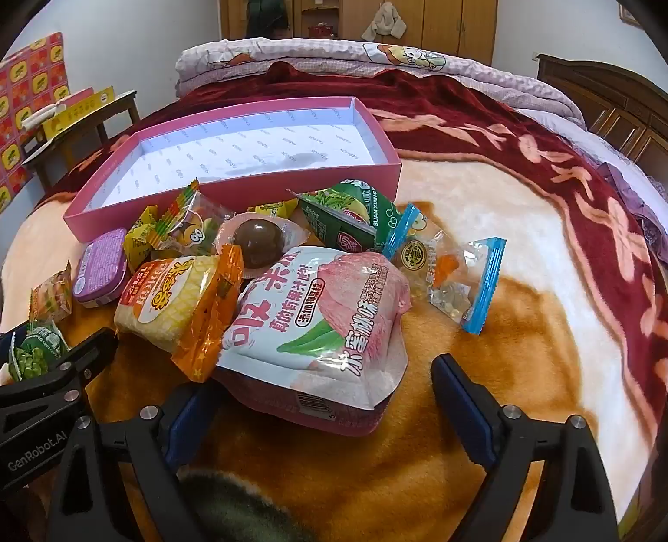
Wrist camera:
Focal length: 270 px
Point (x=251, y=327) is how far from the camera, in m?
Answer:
Somewhere near 0.080 m.
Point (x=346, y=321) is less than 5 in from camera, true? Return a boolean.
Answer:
true
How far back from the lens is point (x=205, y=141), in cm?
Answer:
It's 25.7 cm away.
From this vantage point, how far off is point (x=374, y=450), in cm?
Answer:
It's roughly 8.7 cm from the lens.
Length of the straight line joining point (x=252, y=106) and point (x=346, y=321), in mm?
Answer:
290 mm or so.
